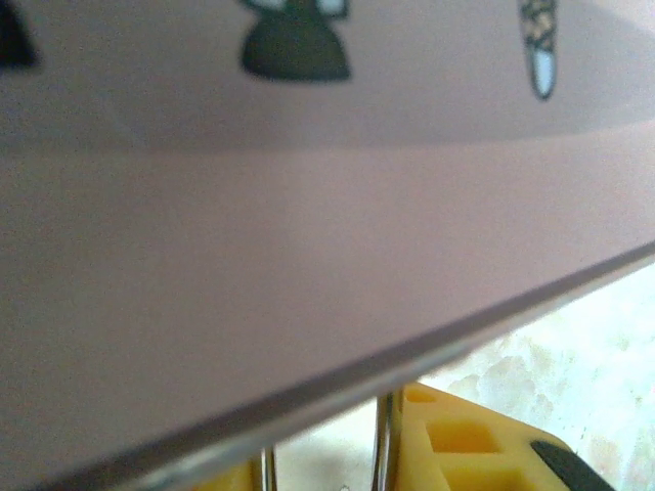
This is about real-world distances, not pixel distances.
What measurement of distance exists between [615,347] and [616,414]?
0.149ft

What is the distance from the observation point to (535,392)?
196 millimetres

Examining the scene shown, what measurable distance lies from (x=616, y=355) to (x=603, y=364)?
0.057 feet

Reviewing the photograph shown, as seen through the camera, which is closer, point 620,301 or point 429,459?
point 429,459

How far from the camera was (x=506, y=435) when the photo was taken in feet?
0.210

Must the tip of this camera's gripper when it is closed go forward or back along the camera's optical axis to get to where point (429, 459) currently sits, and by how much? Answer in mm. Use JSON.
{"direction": "back", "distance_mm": 36}

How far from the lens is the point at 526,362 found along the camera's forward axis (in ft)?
0.622

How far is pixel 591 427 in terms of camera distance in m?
0.231

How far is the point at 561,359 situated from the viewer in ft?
0.681

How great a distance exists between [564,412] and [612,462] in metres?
0.080

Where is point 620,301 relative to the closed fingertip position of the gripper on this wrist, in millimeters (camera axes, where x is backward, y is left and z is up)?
(-149, -182, 2)

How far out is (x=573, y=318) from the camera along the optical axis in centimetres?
21.2

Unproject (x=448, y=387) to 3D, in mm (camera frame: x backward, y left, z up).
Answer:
(-160, -51, -55)

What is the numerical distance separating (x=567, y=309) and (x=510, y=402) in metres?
0.061

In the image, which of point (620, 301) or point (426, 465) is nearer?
point (426, 465)

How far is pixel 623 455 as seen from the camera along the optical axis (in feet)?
0.851

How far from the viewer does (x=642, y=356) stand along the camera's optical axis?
266 millimetres

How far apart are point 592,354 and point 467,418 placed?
0.674 ft

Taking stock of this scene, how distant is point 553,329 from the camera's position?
7.92 inches

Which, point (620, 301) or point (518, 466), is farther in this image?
point (620, 301)

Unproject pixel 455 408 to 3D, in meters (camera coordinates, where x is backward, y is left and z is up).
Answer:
(-0.072, -0.024, -0.029)

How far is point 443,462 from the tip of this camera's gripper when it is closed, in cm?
4.0

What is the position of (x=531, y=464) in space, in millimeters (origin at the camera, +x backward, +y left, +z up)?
(-57, -30, -31)
